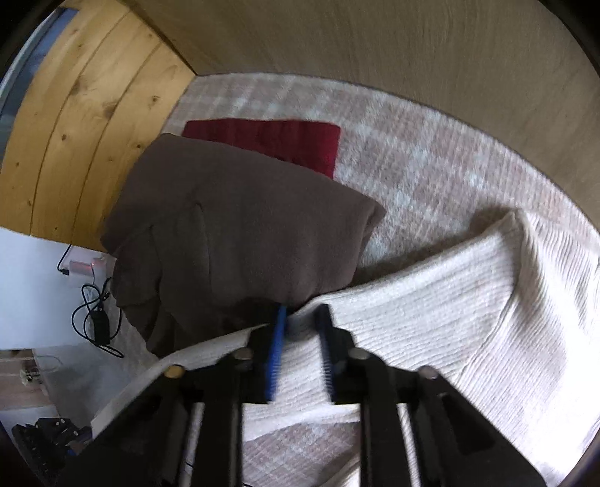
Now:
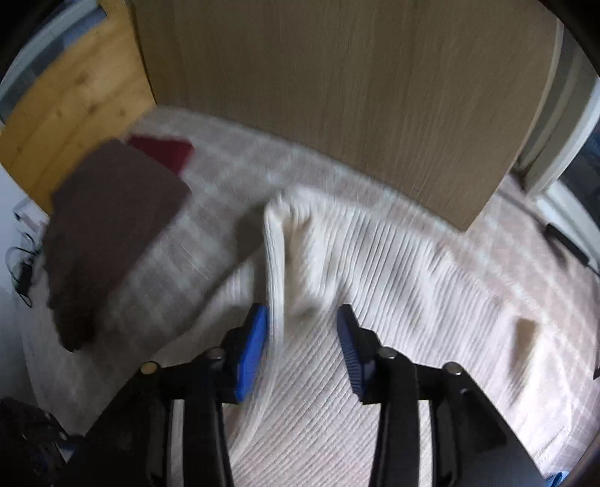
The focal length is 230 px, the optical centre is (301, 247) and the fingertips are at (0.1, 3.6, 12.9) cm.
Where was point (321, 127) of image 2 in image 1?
[526, 123]
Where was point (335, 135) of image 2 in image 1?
[539, 135]
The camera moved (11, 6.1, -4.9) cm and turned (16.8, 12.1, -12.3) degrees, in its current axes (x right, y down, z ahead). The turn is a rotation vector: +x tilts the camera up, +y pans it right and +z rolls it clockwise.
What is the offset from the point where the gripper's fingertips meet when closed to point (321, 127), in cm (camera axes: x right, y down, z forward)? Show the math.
Match in image 1: (526, 123)
Lens distortion: too large to triangulate
Depth by eye ≈ 15.3 cm
Right of the camera ≈ 1.5 cm
Down from the camera ≈ -8.8 cm
From the fingertips = (right, down, depth) - fingertips = (1.5, -8.8, 15.3) - (0.1, 3.6, 12.9) = (1.4, -12.4, 2.4) cm
Between the fingers? no
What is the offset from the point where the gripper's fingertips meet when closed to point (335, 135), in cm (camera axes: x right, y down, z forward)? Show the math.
Match in image 1: (539, 135)
Lens distortion: too large to triangulate
Depth by eye ≈ 15.2 cm
Right of the camera ≈ 2.5 cm
Down from the camera ≈ -8.2 cm
From the fingertips = (right, down, depth) - fingertips = (2.5, -8.2, 15.2) - (0.1, 3.6, 12.9) = (2.4, -11.8, 2.3) cm
Between the fingers? no
